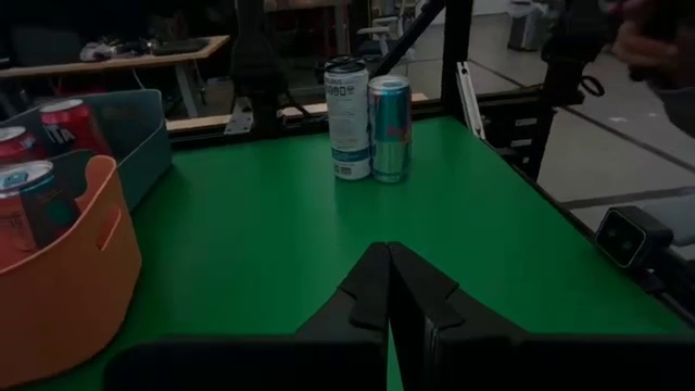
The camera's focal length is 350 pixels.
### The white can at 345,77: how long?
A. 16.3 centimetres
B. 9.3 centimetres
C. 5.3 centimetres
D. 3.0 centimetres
A.

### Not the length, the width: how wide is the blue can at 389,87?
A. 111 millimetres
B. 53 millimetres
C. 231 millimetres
B.

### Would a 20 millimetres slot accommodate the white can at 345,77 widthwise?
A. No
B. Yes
A.

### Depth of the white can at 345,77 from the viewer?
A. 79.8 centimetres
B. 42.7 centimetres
B.

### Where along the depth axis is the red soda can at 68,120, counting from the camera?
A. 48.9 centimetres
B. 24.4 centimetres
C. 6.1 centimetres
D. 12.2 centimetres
A.

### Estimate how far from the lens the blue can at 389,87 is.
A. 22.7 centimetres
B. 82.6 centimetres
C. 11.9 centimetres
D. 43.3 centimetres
D.

